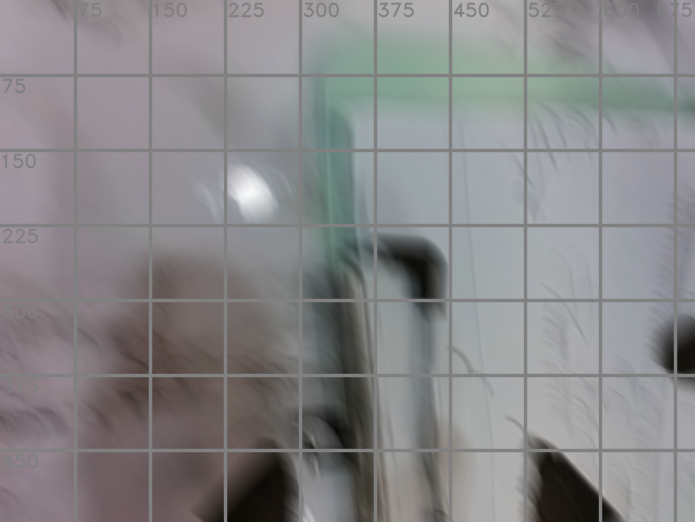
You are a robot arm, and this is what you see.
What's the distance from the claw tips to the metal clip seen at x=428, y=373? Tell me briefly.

3.5 cm, roughly.

